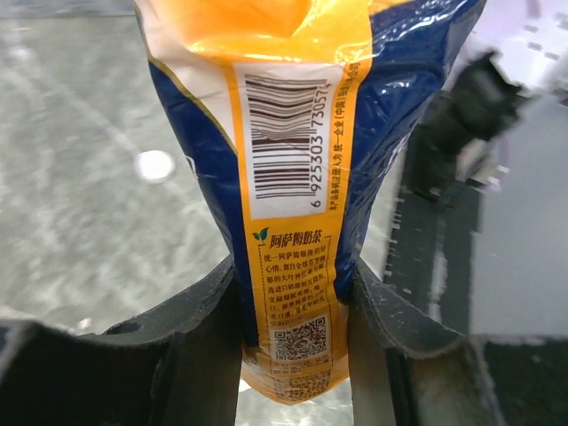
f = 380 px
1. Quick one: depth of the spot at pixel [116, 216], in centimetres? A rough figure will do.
Approximately 37 centimetres.
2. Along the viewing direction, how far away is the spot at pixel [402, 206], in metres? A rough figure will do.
About 0.47 metres.
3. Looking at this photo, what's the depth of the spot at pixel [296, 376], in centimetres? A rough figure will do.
The camera is 13 centimetres from the spot at pixel [296, 376].
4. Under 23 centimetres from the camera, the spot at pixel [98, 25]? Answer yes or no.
no
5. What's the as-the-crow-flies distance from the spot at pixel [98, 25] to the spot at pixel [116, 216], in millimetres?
Around 235 millimetres.
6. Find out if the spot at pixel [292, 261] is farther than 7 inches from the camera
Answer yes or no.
no
